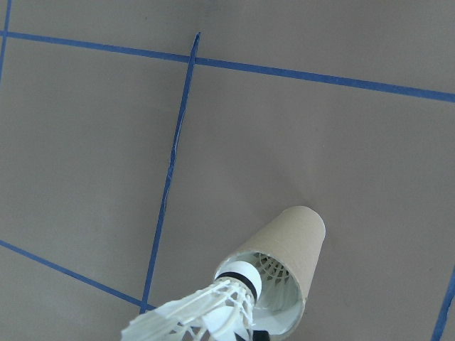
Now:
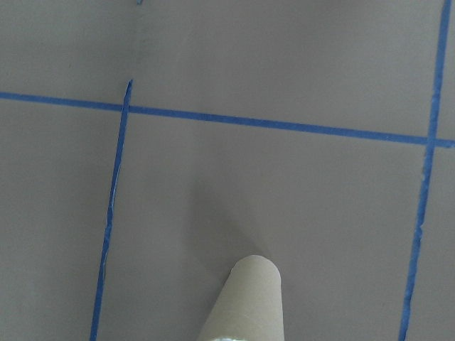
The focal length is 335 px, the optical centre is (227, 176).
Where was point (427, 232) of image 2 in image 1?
out of view
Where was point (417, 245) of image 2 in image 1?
out of view
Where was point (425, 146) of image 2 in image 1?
out of view
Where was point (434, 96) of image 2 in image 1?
out of view
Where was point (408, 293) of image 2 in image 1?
out of view
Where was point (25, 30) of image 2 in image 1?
out of view
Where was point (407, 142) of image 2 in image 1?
out of view
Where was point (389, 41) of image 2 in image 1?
out of view
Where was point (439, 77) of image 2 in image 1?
out of view
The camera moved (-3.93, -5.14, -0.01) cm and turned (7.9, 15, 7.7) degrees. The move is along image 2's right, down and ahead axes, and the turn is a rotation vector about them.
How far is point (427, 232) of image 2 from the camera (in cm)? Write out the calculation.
Match in image 1: out of view, so can't triangulate
Depth ~ 41.6 cm
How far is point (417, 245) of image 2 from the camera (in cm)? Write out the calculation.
Match in image 1: out of view, so can't triangulate
Depth ~ 41.8 cm
